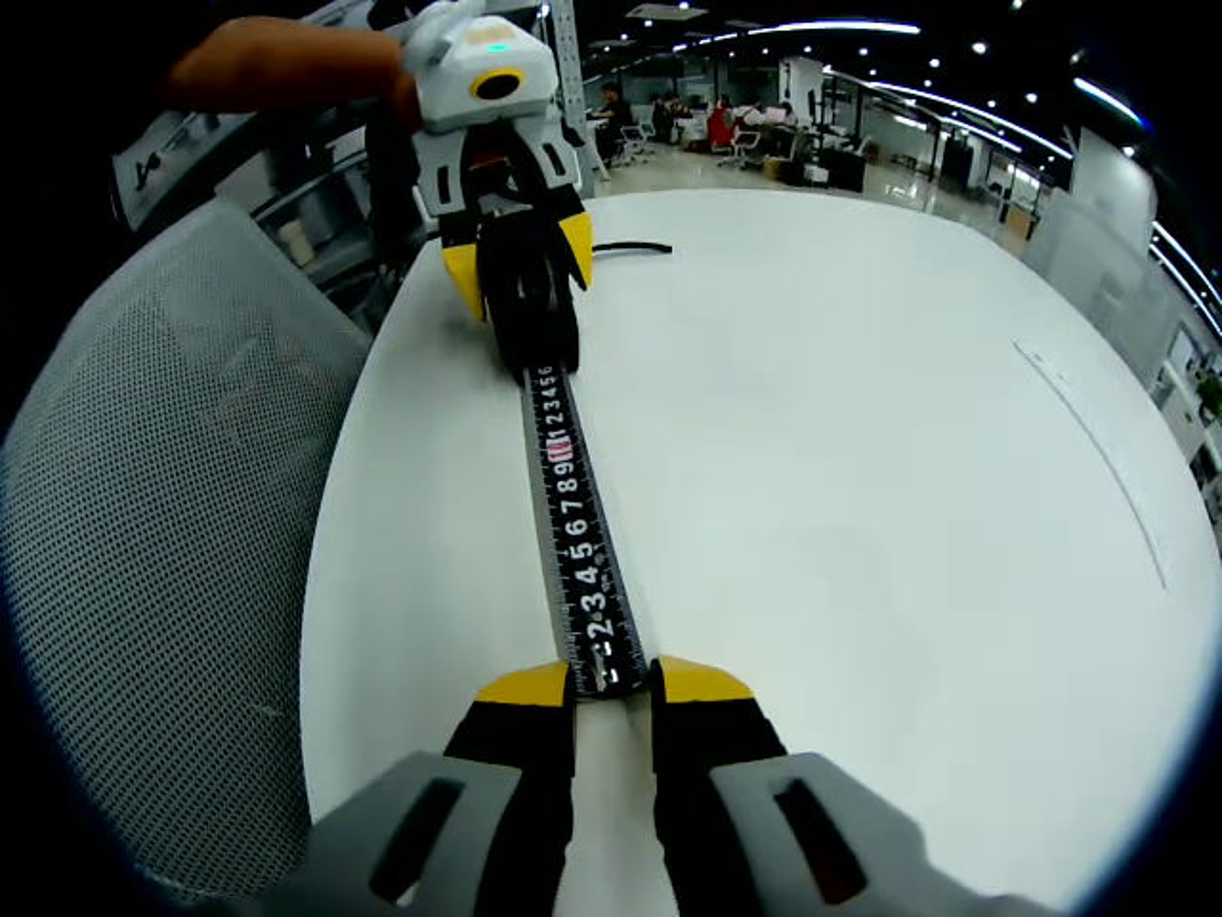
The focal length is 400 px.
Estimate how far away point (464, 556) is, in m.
0.16
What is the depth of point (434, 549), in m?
0.16
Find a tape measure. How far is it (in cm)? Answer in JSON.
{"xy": [596, 621], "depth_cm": 12.0}
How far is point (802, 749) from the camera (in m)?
0.10
